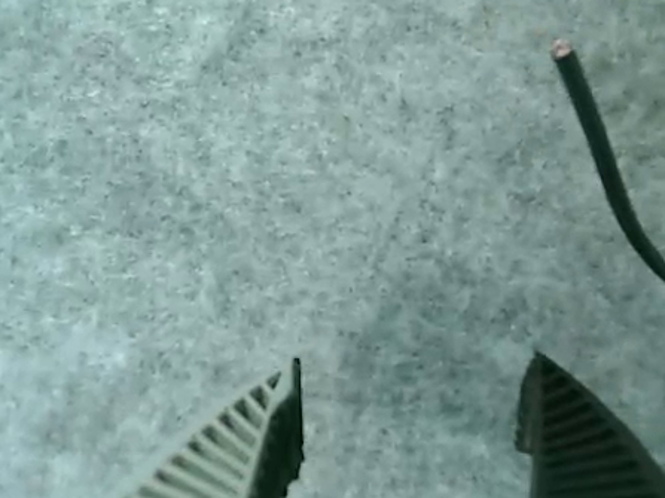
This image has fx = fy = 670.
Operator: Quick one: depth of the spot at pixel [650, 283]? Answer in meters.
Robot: It's 0.162 meters away.
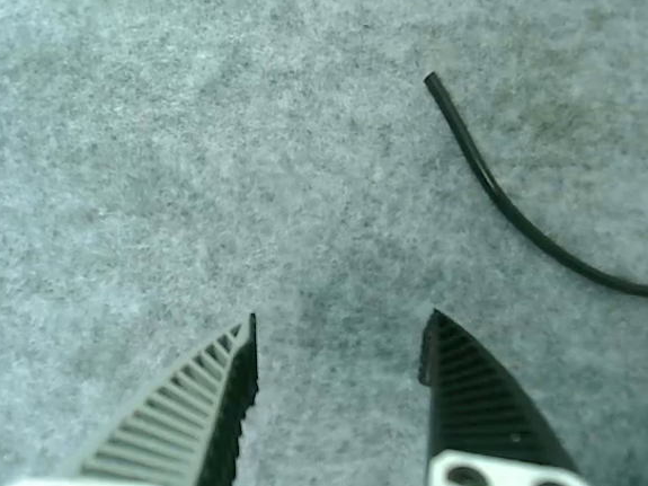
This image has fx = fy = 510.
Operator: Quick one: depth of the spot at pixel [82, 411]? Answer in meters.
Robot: It's 0.166 meters away.
